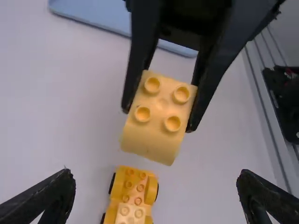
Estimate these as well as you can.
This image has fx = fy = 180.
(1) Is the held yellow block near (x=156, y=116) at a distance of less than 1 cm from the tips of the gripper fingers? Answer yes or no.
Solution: no
